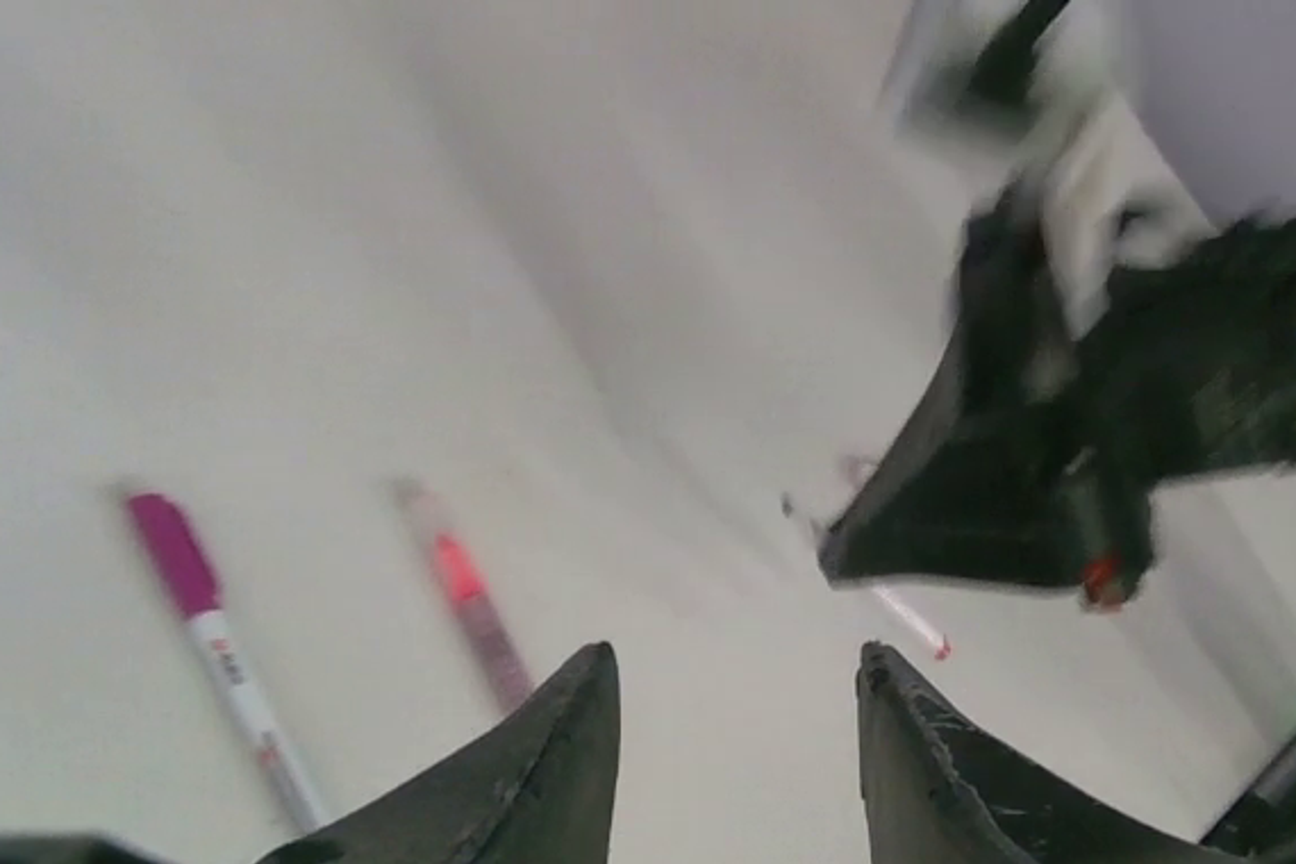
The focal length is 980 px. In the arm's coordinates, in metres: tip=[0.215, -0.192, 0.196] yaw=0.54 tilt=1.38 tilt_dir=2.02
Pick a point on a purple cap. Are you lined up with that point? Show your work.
Purple cap: at (164, 528)
Spot straight below the gripper: (466, 860)
Offset right in the image ≈ -0.104 m
Offset up in the image ≈ 0.086 m
Image right, in the arm's axes = (cos(yaw), sin(yaw)) = (cos(0.54), sin(0.54)) = (0.858, 0.514)
Image up, in the arm's axes = (-sin(yaw), cos(yaw)) = (-0.514, 0.858)
Move = offset right × image right + offset up × image up = -0.104 × (0.858, 0.514) + 0.086 × (-0.514, 0.858) = (-0.133, 0.020) m
Goal = tip + move = (0.215, -0.192) + (-0.133, 0.020) = (0.082, -0.172) m
Distance to move = √((-0.133)² + 0.020²) = 0.134 m
Lined up (within 0.02 m)? 0.134 ≥ 0.02, so no
